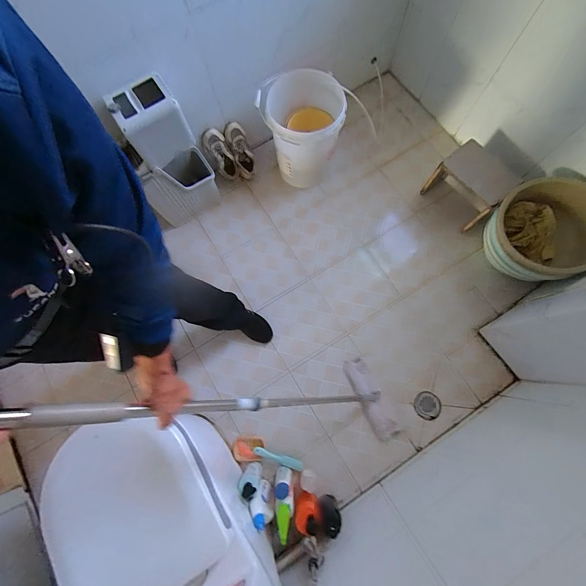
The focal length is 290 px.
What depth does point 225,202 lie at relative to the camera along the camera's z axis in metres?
1.412

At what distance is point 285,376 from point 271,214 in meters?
0.774

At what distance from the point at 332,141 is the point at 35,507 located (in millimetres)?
1864

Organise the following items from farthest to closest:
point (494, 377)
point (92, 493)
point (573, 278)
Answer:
point (494, 377) → point (573, 278) → point (92, 493)

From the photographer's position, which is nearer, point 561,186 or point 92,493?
point 92,493

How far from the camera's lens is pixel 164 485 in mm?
741

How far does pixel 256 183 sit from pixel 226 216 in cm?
22.5

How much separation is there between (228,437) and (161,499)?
0.433m

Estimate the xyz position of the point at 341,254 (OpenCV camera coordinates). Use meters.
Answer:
(0.230, -0.183, 1.366)

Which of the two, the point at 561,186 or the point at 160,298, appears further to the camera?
the point at 561,186

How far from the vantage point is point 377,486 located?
42.67 inches

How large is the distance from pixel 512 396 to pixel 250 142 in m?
1.600

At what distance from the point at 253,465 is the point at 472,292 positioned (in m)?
1.174

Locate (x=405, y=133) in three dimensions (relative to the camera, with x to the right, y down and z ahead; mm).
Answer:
(584, -831, 1485)

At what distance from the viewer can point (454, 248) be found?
134.5cm

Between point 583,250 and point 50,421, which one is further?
point 583,250

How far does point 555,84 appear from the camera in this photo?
1118 millimetres

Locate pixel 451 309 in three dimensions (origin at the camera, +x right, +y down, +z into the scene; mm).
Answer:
(705, 75, 1273)

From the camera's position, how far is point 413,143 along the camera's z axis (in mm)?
1456

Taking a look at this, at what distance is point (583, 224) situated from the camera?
1050 mm

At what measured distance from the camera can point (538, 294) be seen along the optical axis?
117.4 centimetres

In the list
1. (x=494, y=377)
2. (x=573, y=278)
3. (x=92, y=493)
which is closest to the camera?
(x=92, y=493)

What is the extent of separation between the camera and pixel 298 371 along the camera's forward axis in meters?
1.227
